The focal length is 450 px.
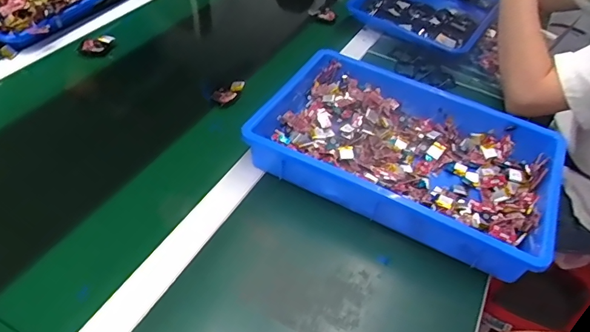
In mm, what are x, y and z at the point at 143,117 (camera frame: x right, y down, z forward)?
(-531, -171, 1575)

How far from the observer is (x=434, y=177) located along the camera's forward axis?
60.4cm

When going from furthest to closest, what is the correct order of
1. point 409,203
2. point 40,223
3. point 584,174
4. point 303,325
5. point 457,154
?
point 40,223 → point 584,174 → point 457,154 → point 409,203 → point 303,325

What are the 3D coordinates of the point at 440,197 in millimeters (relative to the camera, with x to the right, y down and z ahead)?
(180, 39, 557)

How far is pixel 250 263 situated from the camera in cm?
49.0

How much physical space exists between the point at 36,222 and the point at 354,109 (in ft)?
3.95

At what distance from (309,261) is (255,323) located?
0.09 m

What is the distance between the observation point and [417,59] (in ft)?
2.69

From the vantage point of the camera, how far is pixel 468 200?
578 millimetres

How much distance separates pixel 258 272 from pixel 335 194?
134 millimetres

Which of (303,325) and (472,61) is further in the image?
(472,61)

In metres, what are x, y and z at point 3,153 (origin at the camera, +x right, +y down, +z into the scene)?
(-0.870, -0.037, 1.346)

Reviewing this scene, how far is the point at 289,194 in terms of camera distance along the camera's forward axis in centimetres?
57.5

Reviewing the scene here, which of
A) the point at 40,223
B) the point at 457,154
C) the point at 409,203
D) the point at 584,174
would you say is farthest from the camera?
the point at 40,223

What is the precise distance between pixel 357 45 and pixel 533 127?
36.2 centimetres

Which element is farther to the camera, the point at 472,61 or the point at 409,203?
the point at 472,61

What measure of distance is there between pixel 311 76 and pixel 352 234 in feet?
0.91

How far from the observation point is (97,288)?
463 millimetres

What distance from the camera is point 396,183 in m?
0.56

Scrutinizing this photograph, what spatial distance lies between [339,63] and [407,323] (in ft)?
1.28

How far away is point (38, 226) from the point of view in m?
1.42

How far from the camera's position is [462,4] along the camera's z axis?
0.94 m

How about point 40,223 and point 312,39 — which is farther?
point 40,223
